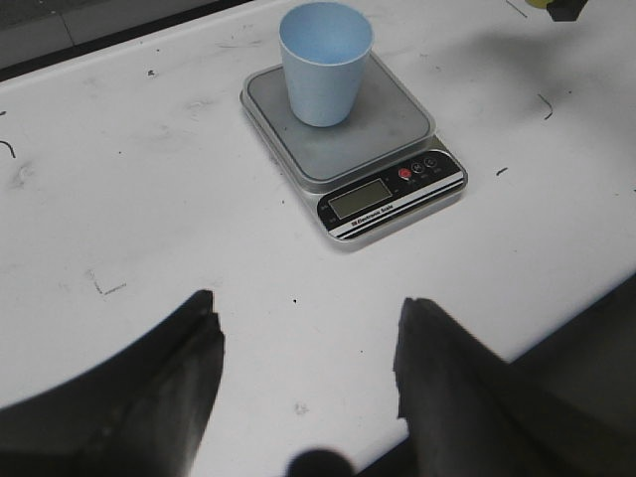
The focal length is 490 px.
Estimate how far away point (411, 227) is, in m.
0.435
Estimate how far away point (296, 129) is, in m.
0.441
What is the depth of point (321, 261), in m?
0.413
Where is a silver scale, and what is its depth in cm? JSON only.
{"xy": [372, 173], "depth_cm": 43.8}
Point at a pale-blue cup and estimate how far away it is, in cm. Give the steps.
Location: (325, 35)
Opposite edges: (282, 64), (364, 64)
Size in pixels = 364 - 282 = 82 px
True size ≈ 6.5 cm
Distance from the camera = focal length * true size / size in pixels = 490 * 6.5 / 82 = 38.8 cm
